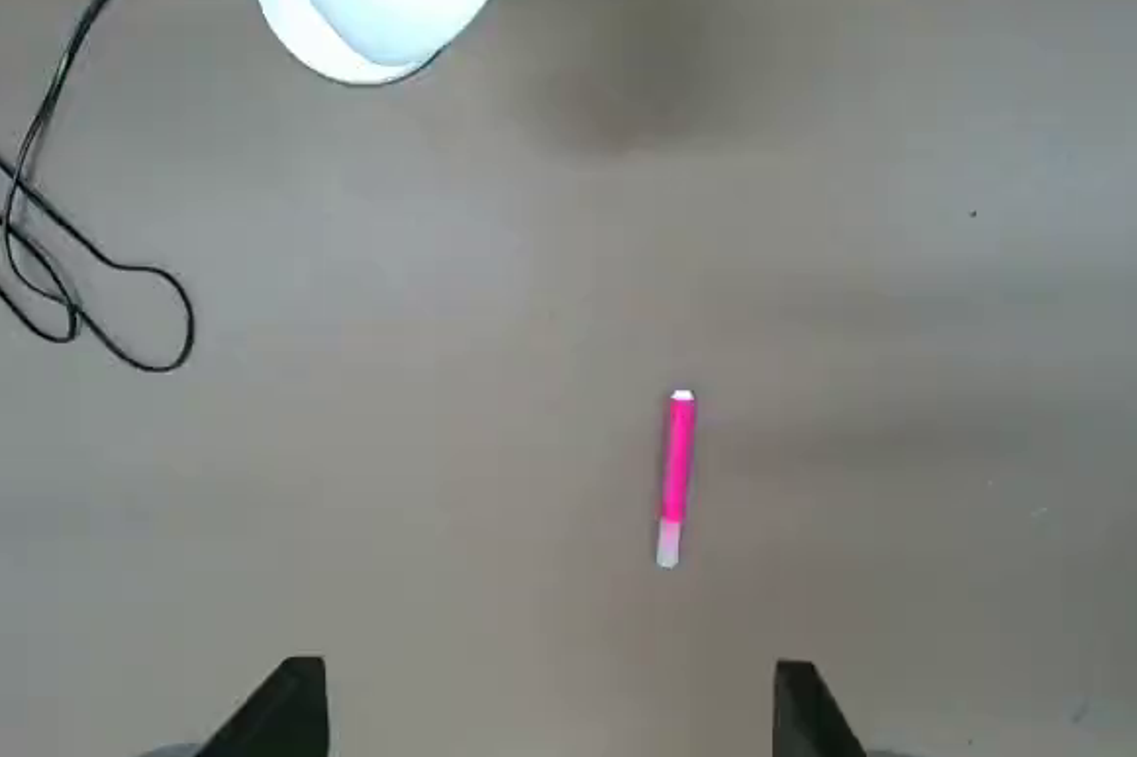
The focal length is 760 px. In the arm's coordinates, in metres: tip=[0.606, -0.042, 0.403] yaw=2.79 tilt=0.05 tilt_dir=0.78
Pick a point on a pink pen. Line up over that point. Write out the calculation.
Pink pen: at (681, 422)
Spot straight below the gripper: (606, 396)
Gap right in the picture ~ 0.053 m
Gap up in the picture ~ -0.018 m
Picture right, in the arm's axes = (cos(yaw), sin(yaw)) = (cos(2.79), sin(2.79)) = (-0.939, 0.344)
Picture up, in the arm's axes = (-sin(yaw), cos(yaw)) = (-0.344, -0.939)
Move = gap right * picture right + gap up * picture up = 0.053 * (-0.939, 0.344) + (-0.018) * (-0.344, -0.939) = (-0.044, 0.035) m
Goal = tip + move = (0.606, -0.042) + (-0.044, 0.035) = (0.562, -0.007) m
Length of the move = sqrt((-0.044)**2 + 0.035**2) = 0.056 m
Lined up before moving (within 0.02 m)? 0.056 >= 0.02, so no
